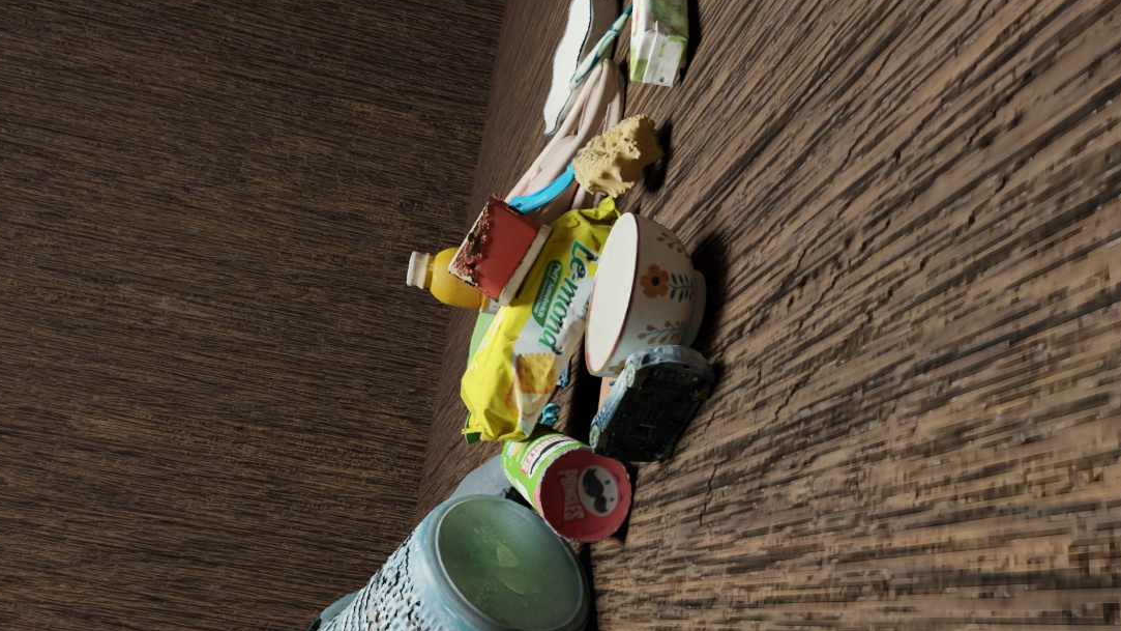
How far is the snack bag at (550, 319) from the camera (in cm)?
90.9
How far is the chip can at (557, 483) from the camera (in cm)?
81.4
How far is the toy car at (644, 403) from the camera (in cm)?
62.1
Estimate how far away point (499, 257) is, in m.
0.880
